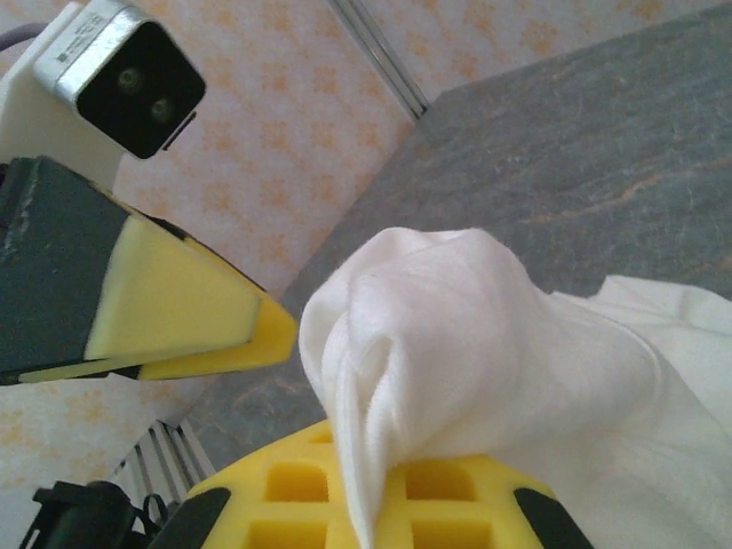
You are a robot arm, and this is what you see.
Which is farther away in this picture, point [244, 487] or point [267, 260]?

point [267, 260]

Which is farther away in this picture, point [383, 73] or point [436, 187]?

point [383, 73]

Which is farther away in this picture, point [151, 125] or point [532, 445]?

point [151, 125]

